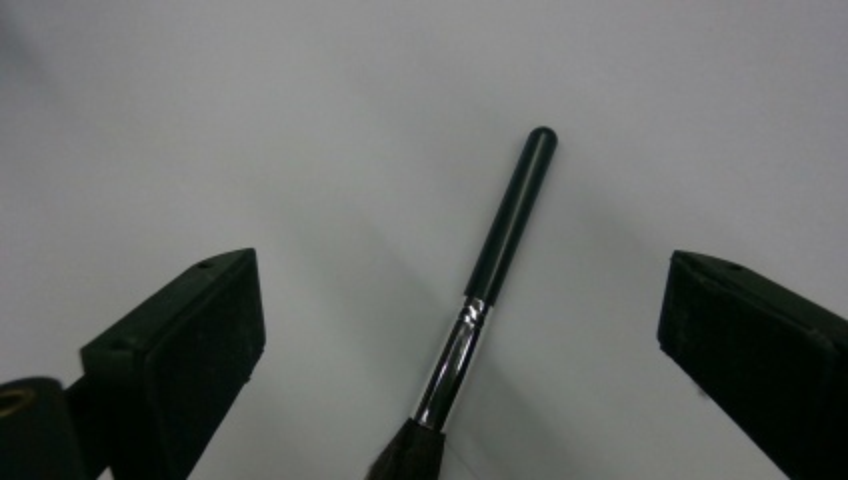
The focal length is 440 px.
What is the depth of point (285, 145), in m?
0.18
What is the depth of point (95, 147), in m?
0.18
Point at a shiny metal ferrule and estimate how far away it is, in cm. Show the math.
Position in the image: (431, 415)
Opposite edges: (426, 427), (481, 301)
Size in the image = √((481 − 426)² + (427 − 301)²) = 137 px
Physical size ≈ 4.6 cm
Depth = focal length × physical size / size in the image = 440 × 4.6 / 137 = 14.8 cm
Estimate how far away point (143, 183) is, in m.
0.18
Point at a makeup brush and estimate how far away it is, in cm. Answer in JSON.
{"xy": [411, 457], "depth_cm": 13.9}
